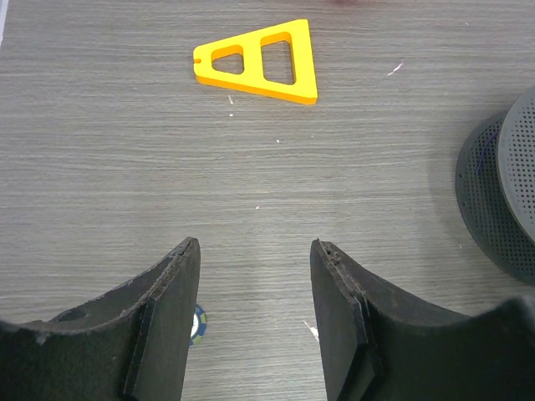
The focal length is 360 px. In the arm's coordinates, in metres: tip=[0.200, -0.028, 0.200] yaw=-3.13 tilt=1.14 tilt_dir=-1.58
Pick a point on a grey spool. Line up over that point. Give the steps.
Grey spool: pixel (500, 237)
Where the gripper would land: (252, 275)
Gap right in the picture ≈ 0.246 m
Gap up in the picture ≈ 0.037 m
Picture right, in the arm's axes = (cos(yaw), sin(yaw)) = (cos(-3.13), sin(-3.13)) = (-1.000, -0.012)
Picture up, in the arm's axes = (-sin(yaw), cos(yaw)) = (0.012, -1.000)
Move = gap right × picture right + gap up × picture up = 0.246 × (-1.000, -0.012) + 0.037 × (0.012, -1.000) = (-0.246, -0.040) m
New position = tip + move = (0.200, -0.028) + (-0.246, -0.040) = (-0.046, -0.068) m
Length of the move = √((-0.246)² + (-0.040)²) = 0.249 m
Lined up before moving (within 0.02 m)? 0.249 ≥ 0.02, so no
